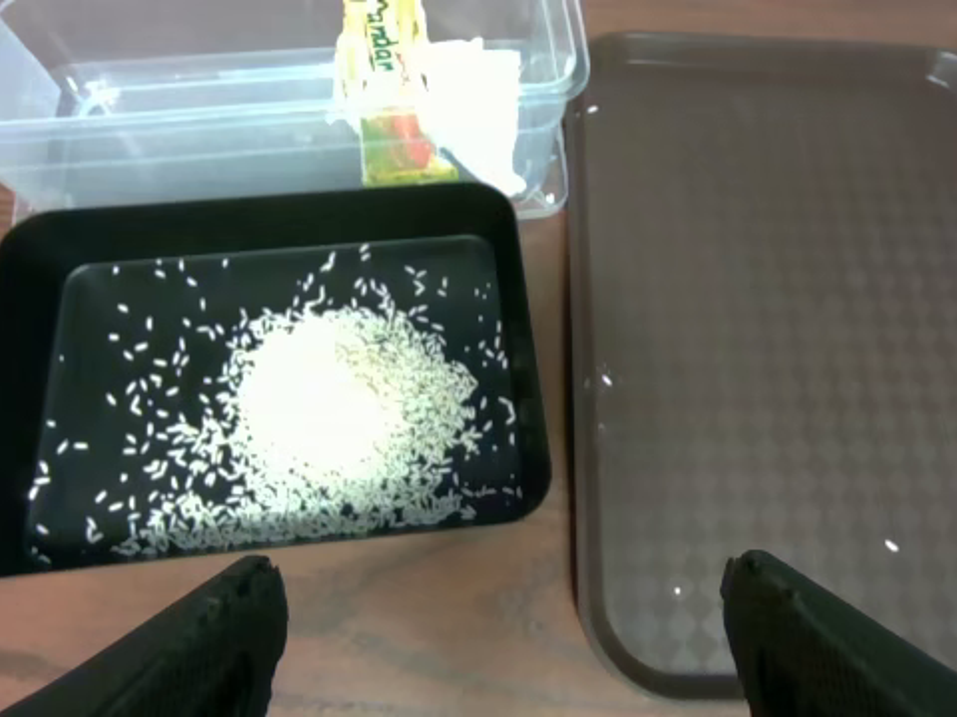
Input: How far in front of the tool tip does the black tray at <248, 245> sit along the tool axis, ignoring sideways offset? [cm]
Output: 29.0 centimetres
Input: how far do I still have to push forward to be even with the brown tray at <846, 415>
[cm]
Output: 23.1 centimetres
Input: Relative to the hand, does the black tray at <248, 245> fall on the left or right?
Output: left
Input: Tell me whether the brown tray at <846, 415> is left or right of the end effector.
Output: right
